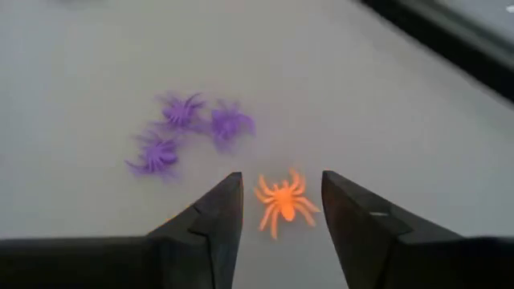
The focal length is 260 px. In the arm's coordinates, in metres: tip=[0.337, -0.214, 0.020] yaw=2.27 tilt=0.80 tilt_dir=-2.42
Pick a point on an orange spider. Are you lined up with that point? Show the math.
Orange spider: at (283, 203)
Spot straight below the gripper: (278, 199)
Offset right in the image: about 0.002 m
Offset up in the image: about -0.002 m
Image right, in the arm's axes = (cos(yaw), sin(yaw)) = (cos(2.27), sin(2.27)) = (-0.644, 0.765)
Image up, in the arm's axes = (-sin(yaw), cos(yaw)) = (-0.765, -0.644)
Move = offset right * image right + offset up * image up = 0.002 * (-0.644, 0.765) + (-0.002) * (-0.765, -0.644) = (0.000, 0.003) m
Target = tip + move = (0.337, -0.214) + (0.000, 0.003) = (0.337, -0.211) m
Distance to move = sqrt(0.000^2 + 0.003^2) = 0.003 m
Lined up (within 0.02 m)? 0.003 < 0.02, so yes
